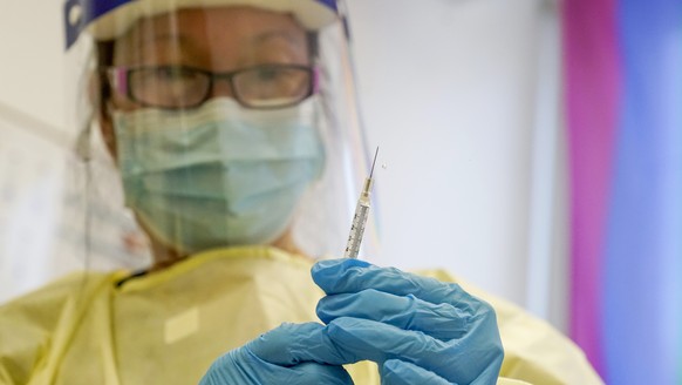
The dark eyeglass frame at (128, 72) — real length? 13.9 centimeters end to end.
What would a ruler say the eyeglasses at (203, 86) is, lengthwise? 13.4 centimeters or so.
